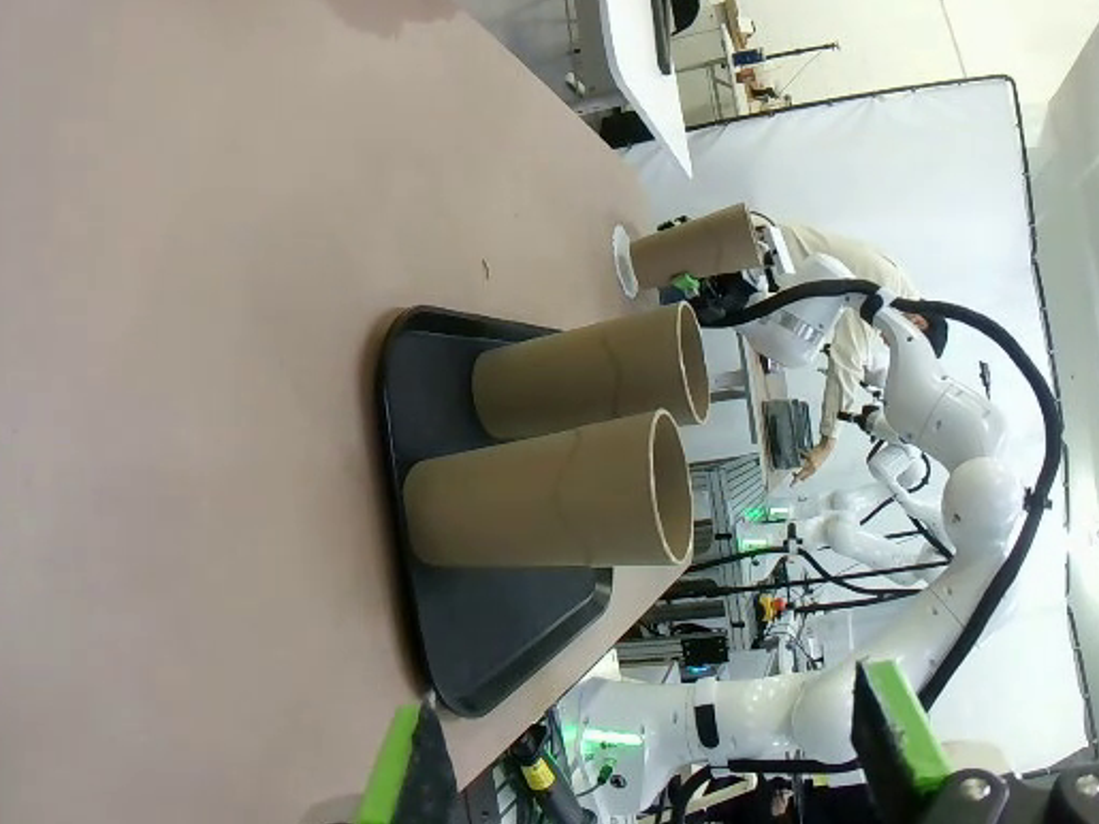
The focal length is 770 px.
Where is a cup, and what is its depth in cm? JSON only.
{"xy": [594, 494], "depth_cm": 38.4}
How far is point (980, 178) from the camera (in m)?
3.28
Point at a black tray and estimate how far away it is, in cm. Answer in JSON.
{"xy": [485, 626], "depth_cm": 50.8}
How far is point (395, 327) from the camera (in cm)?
43.3
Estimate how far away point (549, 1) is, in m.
3.11
